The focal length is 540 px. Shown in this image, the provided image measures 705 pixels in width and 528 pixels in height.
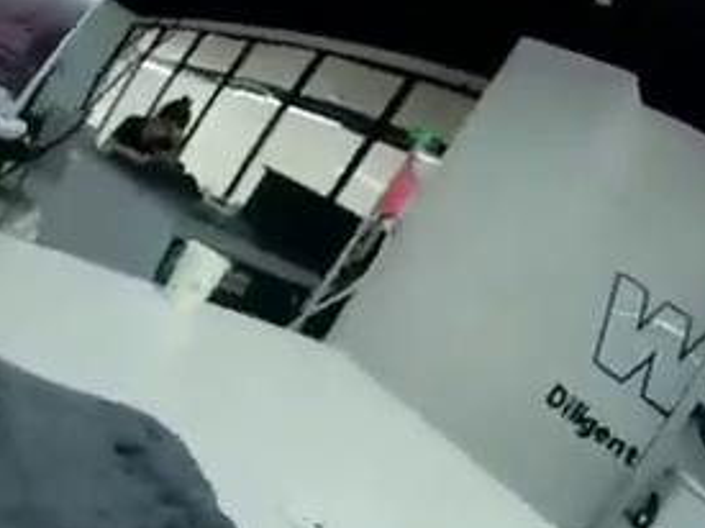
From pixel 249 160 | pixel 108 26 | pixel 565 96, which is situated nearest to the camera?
pixel 565 96

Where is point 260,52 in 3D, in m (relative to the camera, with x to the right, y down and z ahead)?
(-0.925, -2.301, 5.470)

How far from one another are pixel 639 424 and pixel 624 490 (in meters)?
0.67

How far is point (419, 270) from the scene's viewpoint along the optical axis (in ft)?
9.65

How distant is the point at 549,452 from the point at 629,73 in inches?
81.83

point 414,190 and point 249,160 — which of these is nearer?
point 414,190

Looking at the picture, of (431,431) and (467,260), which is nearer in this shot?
(431,431)

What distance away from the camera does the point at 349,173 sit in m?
4.31

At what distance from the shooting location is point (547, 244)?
267.6 cm

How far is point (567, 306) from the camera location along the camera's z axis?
255.1 cm

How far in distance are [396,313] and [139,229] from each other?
4.641 ft

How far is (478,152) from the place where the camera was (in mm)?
2951

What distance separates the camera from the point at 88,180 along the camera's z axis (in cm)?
250.7

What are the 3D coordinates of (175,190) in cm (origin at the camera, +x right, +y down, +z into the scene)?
(-81.9, -36.7, 246.8)

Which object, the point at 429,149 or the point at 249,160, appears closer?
the point at 429,149

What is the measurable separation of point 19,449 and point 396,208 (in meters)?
2.67

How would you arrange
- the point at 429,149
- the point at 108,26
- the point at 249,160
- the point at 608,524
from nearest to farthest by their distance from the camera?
the point at 608,524 < the point at 429,149 < the point at 249,160 < the point at 108,26

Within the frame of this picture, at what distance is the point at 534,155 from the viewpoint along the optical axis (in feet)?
9.20

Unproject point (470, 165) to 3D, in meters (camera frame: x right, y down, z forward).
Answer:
(0.649, -0.562, 2.950)

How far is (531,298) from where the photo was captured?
8.678ft

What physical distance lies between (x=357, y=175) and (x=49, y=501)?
13.608 feet

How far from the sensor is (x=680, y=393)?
2.14m

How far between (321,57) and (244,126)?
1.01 metres
